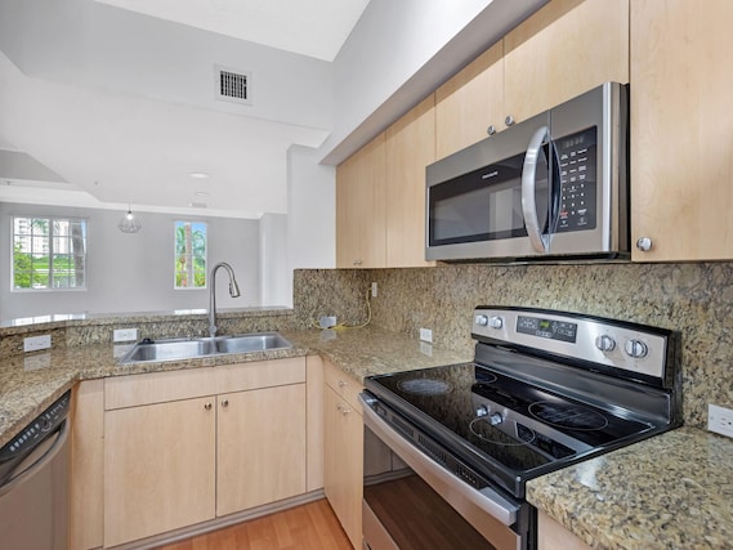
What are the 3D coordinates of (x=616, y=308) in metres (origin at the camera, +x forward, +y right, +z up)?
(1.15, 0.81, -0.11)

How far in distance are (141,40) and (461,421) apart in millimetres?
2280

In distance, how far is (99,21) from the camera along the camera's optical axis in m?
1.78

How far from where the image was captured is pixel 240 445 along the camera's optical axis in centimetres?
185

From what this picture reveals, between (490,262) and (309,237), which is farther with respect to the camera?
(309,237)

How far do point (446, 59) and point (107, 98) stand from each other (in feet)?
5.69

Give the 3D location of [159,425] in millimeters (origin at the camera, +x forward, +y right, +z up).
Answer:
(1698, -961, -700)

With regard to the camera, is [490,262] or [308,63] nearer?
[490,262]

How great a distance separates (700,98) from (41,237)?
849cm

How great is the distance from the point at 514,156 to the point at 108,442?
1.99 meters

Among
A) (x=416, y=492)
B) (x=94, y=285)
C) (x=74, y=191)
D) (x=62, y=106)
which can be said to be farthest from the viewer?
(x=94, y=285)

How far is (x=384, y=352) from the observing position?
1878mm

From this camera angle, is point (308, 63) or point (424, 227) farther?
point (308, 63)

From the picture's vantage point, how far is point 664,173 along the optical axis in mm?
743

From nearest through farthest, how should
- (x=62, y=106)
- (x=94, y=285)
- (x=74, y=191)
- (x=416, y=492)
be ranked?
(x=416, y=492)
(x=62, y=106)
(x=74, y=191)
(x=94, y=285)

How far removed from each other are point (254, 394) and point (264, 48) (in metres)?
1.95

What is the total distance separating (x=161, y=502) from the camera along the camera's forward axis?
5.61 feet

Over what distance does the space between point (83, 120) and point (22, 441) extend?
74.1 inches

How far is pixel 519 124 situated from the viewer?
3.43ft

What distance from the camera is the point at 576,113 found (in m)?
0.87

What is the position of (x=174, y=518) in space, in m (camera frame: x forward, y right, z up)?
(1.73, -0.91, -1.16)

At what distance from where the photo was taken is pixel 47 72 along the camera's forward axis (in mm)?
1704

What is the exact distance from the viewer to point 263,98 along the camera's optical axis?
2.14 meters
